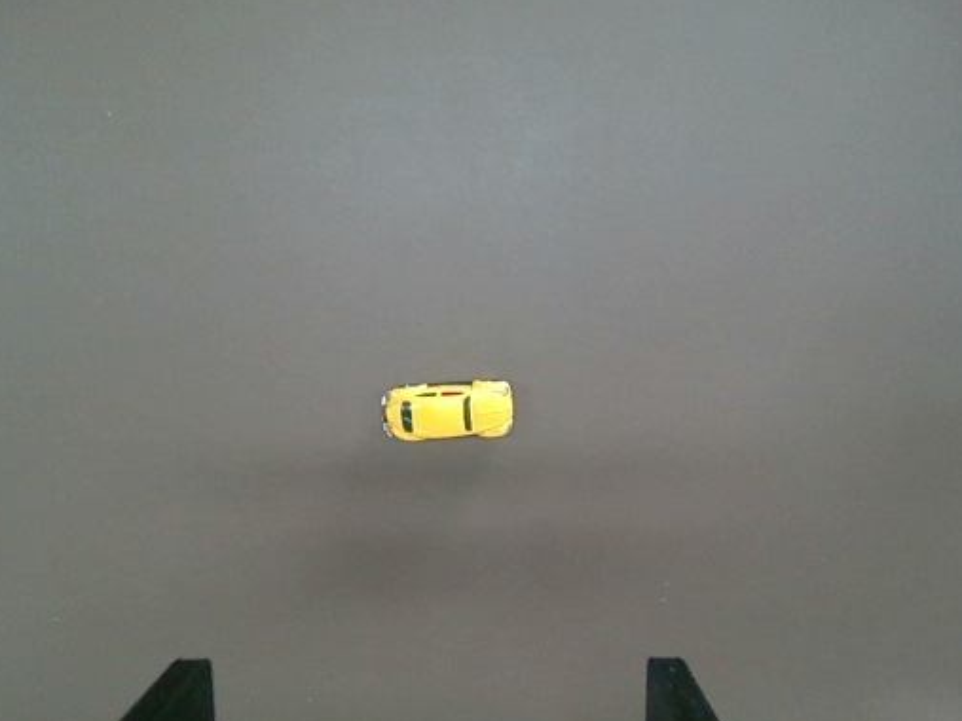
* **in-plane offset from the gripper axis to the yellow beetle car at pixel (469, 406):** 0.2cm to the right, 1.1cm up
* **forward gap from the gripper tips along the tool axis to the yellow beetle car at pixel (469, 406):** 43.9cm
